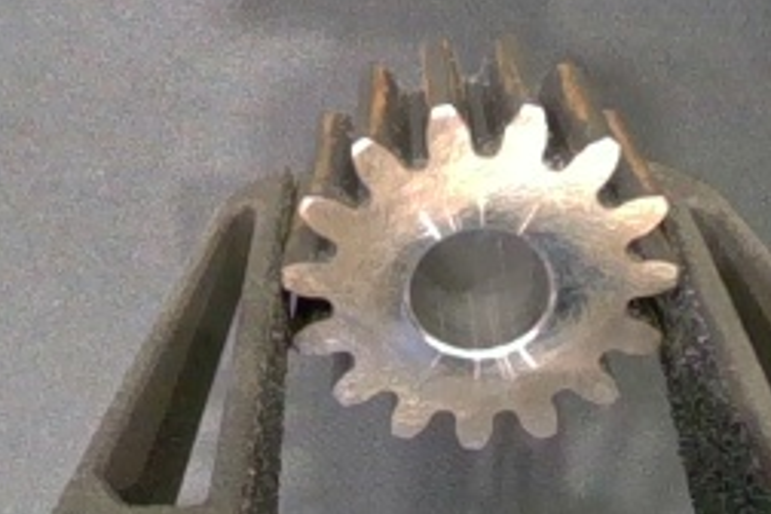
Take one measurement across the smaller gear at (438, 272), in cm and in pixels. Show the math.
True size ≈ 3.8 cm
Endpoints: (321, 353), (619, 150)
Size in the image = √((619 − 321)² + (353 − 150)²) = 361 px
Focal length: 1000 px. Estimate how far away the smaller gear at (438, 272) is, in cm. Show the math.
Distance = focal length × true size / size in the image = 1000 × 3.8 / 361 = 10.5 cm
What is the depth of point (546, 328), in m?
0.107
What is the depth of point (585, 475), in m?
0.223
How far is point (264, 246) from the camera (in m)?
0.102
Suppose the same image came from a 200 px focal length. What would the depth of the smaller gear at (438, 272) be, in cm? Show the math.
Distance = focal length × true size / size in the image = 200 × 3.8 / 361 = 2.1 cm
